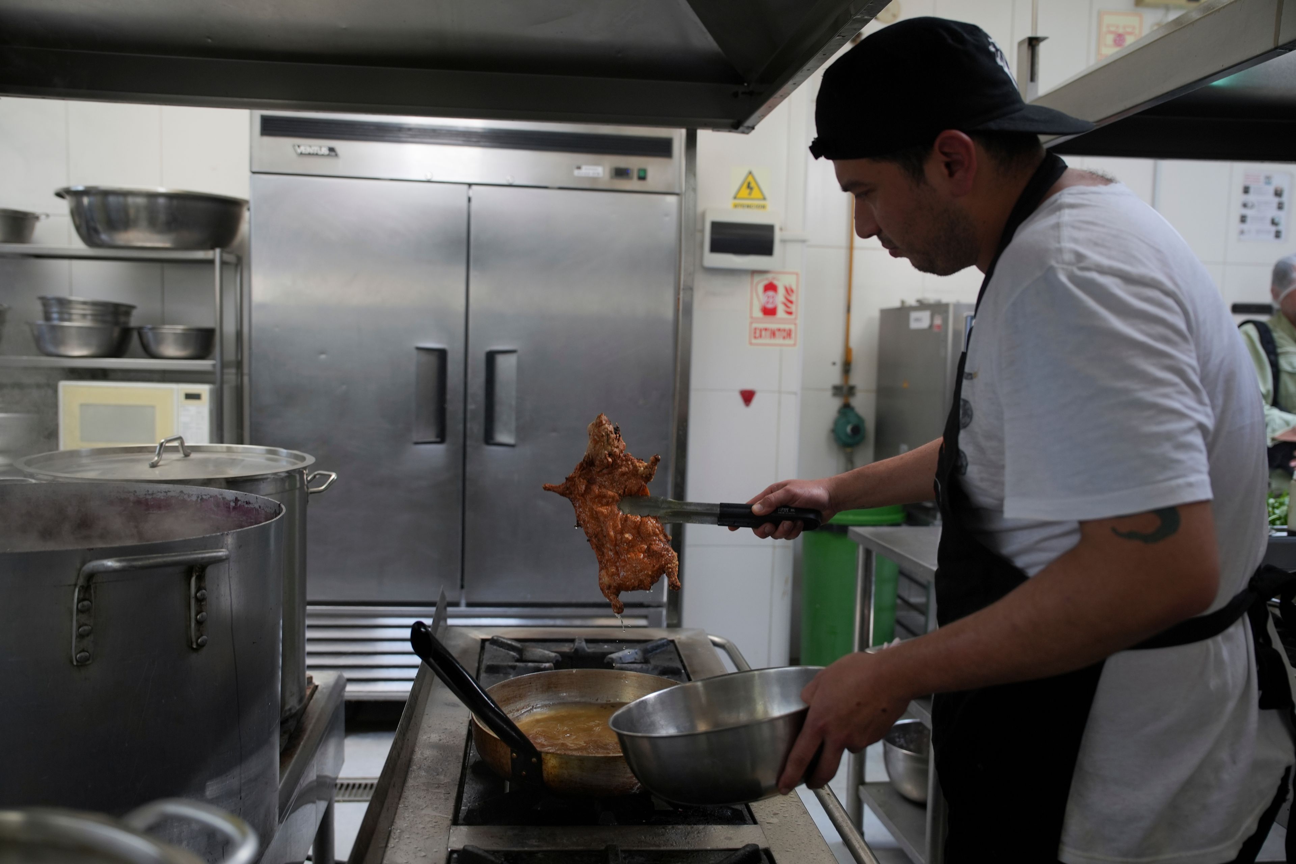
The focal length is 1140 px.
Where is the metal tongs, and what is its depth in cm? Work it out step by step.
Pixel: (716, 513)
Edges: (617, 505), (822, 521)
Size in pixels = √((822 - 617)² + (521 - 505)²) = 206 px
Physical size ≈ 30.5 cm
Depth = focal length · physical size / size in pixels = 1140 · 30.5 / 206 = 168.8 cm
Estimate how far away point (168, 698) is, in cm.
119.2
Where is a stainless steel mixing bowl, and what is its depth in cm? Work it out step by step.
Pixel: (717, 736)
Edges: (629, 762), (808, 707)
Size in pixels = √((808 - 629)² + (762 - 707)²) = 187 px
Physical size ≈ 20.4 cm
Depth = focal length · physical size / size in pixels = 1140 · 20.4 / 187 = 124.4 cm
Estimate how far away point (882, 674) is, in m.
1.220
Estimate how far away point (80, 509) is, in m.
1.445
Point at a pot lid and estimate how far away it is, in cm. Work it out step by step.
Pixel: (167, 463)
Edges: (15, 465), (313, 460)
Size in pixels = √((313 - 15)² + (465 - 460)²) = 298 px
Physical size ≈ 43.6 cm
Depth = focal length · physical size / size in pixels = 1140 · 43.6 / 298 = 166.8 cm
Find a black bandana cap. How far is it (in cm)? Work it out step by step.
Pixel: (922, 91)
Edges: (818, 99), (1093, 125)
Size in pixels = √((1093 - 818)² + (125 - 99)²) = 276 px
Physical size ≈ 31.8 cm
Depth = focal length · physical size / size in pixels = 1140 · 31.8 / 276 = 131.3 cm
